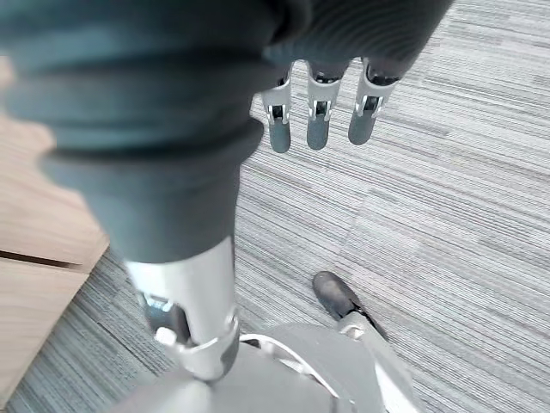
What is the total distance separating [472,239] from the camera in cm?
53.1

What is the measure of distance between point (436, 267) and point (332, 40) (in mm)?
581

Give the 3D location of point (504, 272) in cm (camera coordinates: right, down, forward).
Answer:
(45.0, 9.7, 50.3)

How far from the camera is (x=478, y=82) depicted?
611 mm

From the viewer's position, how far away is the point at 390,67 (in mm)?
104

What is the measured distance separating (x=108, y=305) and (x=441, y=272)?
2.499 feet

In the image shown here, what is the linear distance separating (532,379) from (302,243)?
17.92 inches

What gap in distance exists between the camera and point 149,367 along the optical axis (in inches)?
24.56

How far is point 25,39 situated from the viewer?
4.2 cm

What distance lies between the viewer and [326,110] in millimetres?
167

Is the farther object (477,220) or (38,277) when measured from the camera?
(38,277)

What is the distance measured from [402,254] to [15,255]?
0.814 m

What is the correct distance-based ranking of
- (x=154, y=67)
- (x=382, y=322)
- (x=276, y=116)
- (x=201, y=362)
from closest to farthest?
(x=154, y=67)
(x=201, y=362)
(x=276, y=116)
(x=382, y=322)

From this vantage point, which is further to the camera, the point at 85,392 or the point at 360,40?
the point at 85,392

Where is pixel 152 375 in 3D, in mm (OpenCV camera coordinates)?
(-249, 354, 620)

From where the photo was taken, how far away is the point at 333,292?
52.6 cm

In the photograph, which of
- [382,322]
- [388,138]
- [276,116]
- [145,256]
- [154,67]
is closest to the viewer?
[154,67]

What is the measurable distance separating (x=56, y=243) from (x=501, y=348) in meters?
0.922

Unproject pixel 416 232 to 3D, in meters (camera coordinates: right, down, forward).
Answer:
(0.317, 0.027, 0.560)

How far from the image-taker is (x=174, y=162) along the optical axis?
5.4cm

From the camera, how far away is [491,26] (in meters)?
0.639

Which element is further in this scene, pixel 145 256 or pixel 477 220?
pixel 477 220

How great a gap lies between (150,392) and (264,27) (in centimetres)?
13.6
